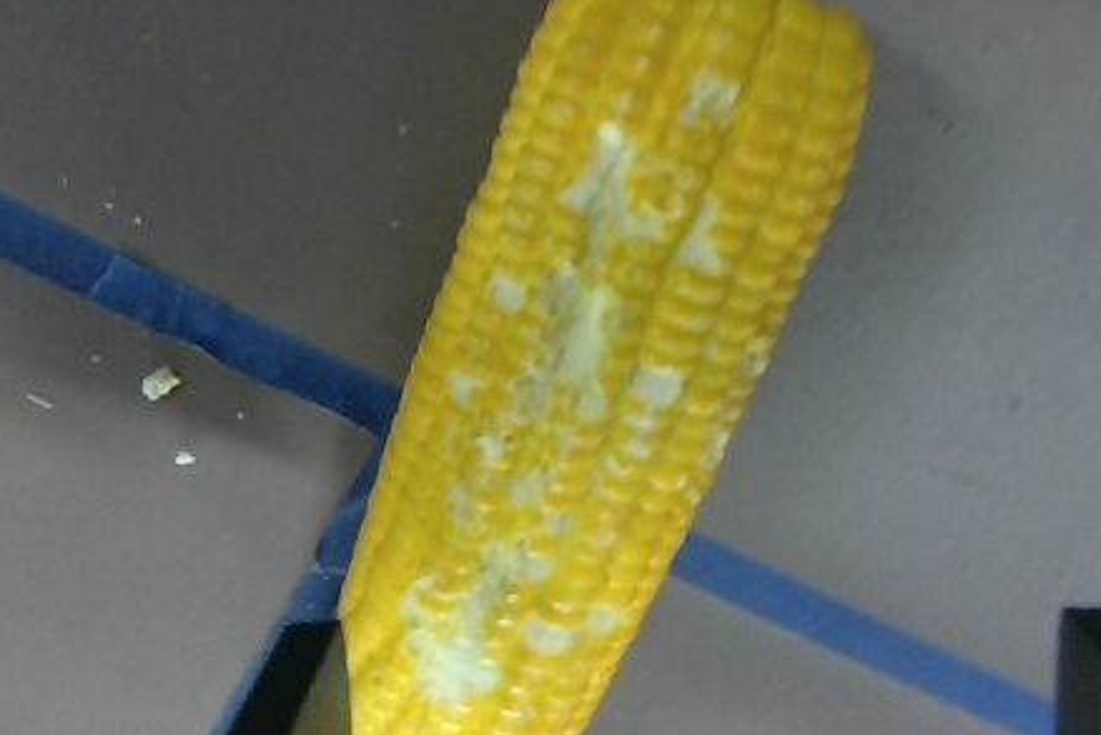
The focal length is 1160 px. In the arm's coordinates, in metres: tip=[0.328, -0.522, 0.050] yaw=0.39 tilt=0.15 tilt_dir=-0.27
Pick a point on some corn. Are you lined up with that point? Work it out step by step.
Corn: at (673, 156)
Where the gripper would land: (672, 577)
Offset right in the picture ≈ 0.000 m
Offset up in the picture ≈ 0.066 m
Picture right, in the arm's axes = (cos(yaw), sin(yaw)) = (cos(0.39), sin(0.39)) = (0.925, 0.380)
Picture up, in the arm's axes = (-sin(yaw), cos(yaw)) = (-0.380, 0.925)
Move = offset right × picture right + offset up × picture up = 0.000 × (0.925, 0.380) + 0.066 × (-0.380, 0.925) = (-0.025, 0.061) m
Target = tip + move = (0.328, -0.522) + (-0.025, 0.061) = (0.303, -0.461) m
Distance to move = √((-0.025)² + 0.061²) = 0.066 m
Lined up (within 0.02 m)? 0.066 ≥ 0.02, so no
